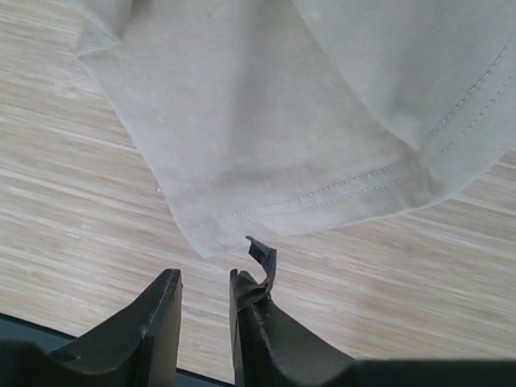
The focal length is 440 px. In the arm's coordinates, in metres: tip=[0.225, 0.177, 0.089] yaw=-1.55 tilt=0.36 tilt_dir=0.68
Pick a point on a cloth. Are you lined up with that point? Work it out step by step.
Cloth: pixel (293, 96)
Where the gripper would land: (242, 177)
Error right in the image: about 0.020 m
Error up in the image: about 0.042 m
Image right, in the arm's axes = (cos(yaw), sin(yaw)) = (cos(-1.55), sin(-1.55)) = (0.021, -1.000)
Image up, in the arm's axes = (-sin(yaw), cos(yaw)) = (1.000, 0.021)
Move = error right * image right + error up * image up = 0.020 * (0.021, -1.000) + 0.042 * (1.000, 0.021) = (0.042, -0.019) m
New position = tip + move = (0.225, 0.177) + (0.042, -0.019) = (0.267, 0.158) m
Distance to move = sqrt(0.042^2 + (-0.019)^2) = 0.046 m
Lined up (within 0.02 m)? 0.046 >= 0.02, so no
